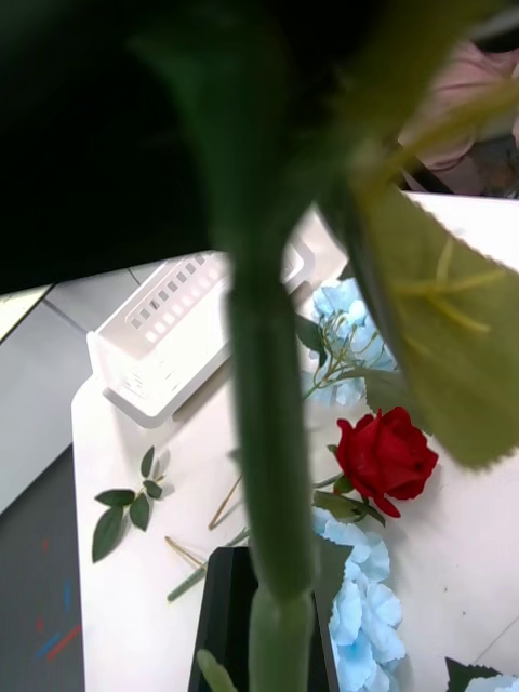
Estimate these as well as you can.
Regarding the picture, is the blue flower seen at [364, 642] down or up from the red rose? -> down
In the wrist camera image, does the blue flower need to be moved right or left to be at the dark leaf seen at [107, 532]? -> left
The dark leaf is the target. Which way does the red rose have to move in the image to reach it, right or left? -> left
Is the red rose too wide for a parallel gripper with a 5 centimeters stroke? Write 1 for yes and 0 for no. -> 1
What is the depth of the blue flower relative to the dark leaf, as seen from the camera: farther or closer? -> closer
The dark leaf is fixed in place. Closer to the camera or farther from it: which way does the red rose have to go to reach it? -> farther
